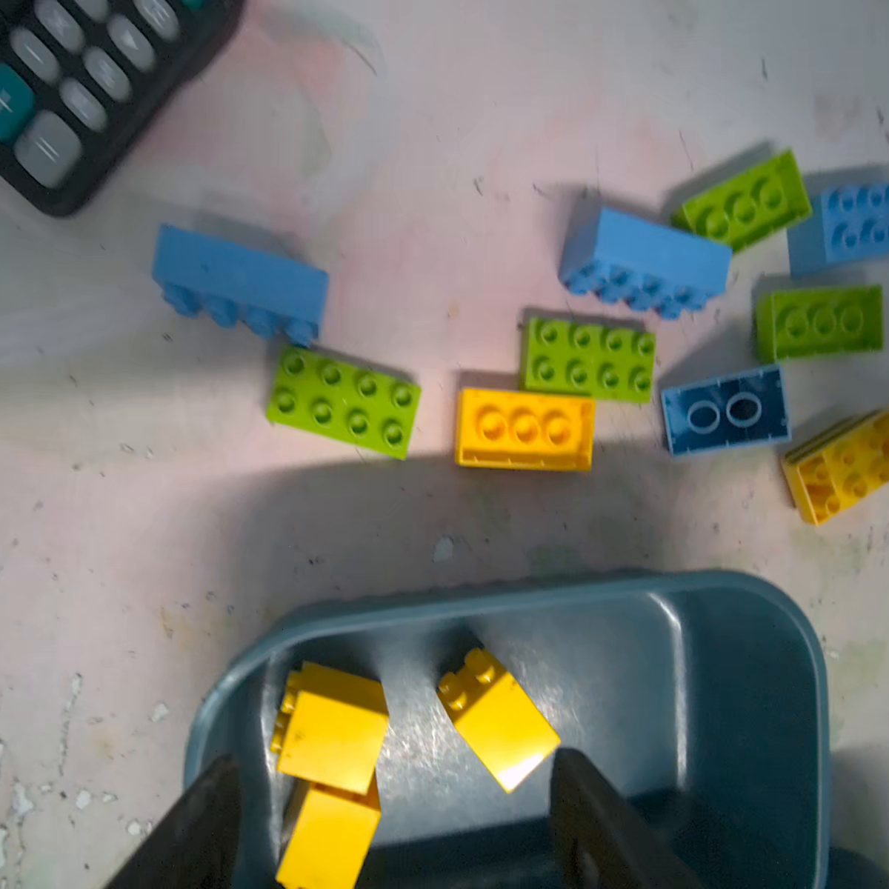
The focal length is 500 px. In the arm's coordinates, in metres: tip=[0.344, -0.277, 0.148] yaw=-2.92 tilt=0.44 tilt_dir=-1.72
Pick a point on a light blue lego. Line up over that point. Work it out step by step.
Light blue lego: pixel (257, 288)
Where the gripper would land: (339, 582)
Offset right in the image ≈ -0.032 m
Offset up in the image ≈ 0.116 m
Image right, in the arm's axes = (cos(yaw), sin(yaw)) = (cos(-2.92), sin(-2.92)) = (-0.976, -0.220)
Image up, in the arm's axes = (-sin(yaw), cos(yaw)) = (0.220, -0.976)
Move = offset right × image right + offset up × image up = -0.032 × (-0.976, -0.220) + 0.116 × (0.220, -0.976) = (0.057, -0.106) m
Target = tip + move = (0.344, -0.277) + (0.057, -0.106) = (0.401, -0.383) m
Distance to move = √(0.057² + (-0.106)²) = 0.120 m
Already lined up (within 0.02 m)? 0.120 ≥ 0.02, so no
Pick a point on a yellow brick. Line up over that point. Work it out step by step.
Yellow brick: pixel (498, 720)
Where the gripper would land: (339, 582)
Offset right in the image ≈ 0.064 m
Offset up in the image ≈ -0.048 m
Image right, in the arm's axes = (cos(yaw), sin(yaw)) = (cos(-2.92), sin(-2.92)) = (-0.976, -0.220)
Image up, in the arm's axes = (-sin(yaw), cos(yaw)) = (0.220, -0.976)
Move = offset right × image right + offset up × image up = 0.064 × (-0.976, -0.220) + (-0.048) × (0.220, -0.976) = (-0.073, 0.033) m
Target = tip + move = (0.344, -0.277) + (-0.073, 0.033) = (0.271, -0.244) m
Distance to move = √((-0.073)² + 0.033²) = 0.080 m
Already lined up (within 0.02 m)? 0.080 ≥ 0.02, so no
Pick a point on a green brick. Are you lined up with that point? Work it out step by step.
Green brick: pixel (346, 402)
Where the gripper would land: (339, 582)
Offset right in the image ≈ 0.003 m
Offset up in the image ≈ 0.077 m
Image right, in the arm's axes = (cos(yaw), sin(yaw)) = (cos(-2.92), sin(-2.92)) = (-0.976, -0.220)
Image up, in the arm's axes = (-sin(yaw), cos(yaw)) = (0.220, -0.976)
Move = offset right × image right + offset up × image up = 0.003 × (-0.976, -0.220) + 0.077 × (0.220, -0.976) = (0.014, -0.076) m
Target = tip + move = (0.344, -0.277) + (0.014, -0.076) = (0.358, -0.353) m
Distance to move = √(0.014² + (-0.076)²) = 0.077 m
Lined up (within 0.02 m)? 0.077 ≥ 0.02, so no
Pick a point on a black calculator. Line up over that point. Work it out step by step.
Black calculator: pixel (50, 78)
Where the gripper would land: (339, 582)
Offset right in the image ≈ -0.103 m
Offset up in the image ≈ 0.184 m
Image right, in the arm's axes = (cos(yaw), sin(yaw)) = (cos(-2.92), sin(-2.92)) = (-0.976, -0.220)
Image up, in the arm's axes = (-sin(yaw), cos(yaw)) = (0.220, -0.976)
Move = offset right × image right + offset up × image up = -0.103 × (-0.976, -0.220) + 0.184 × (0.220, -0.976) = (0.141, -0.157) m
Target = tip + move = (0.344, -0.277) + (0.141, -0.157) = (0.485, -0.434) m
Distance to move = √(0.141² + (-0.157)²) = 0.211 m
Already lined up (within 0.02 m)? 0.211 ≥ 0.02, so no
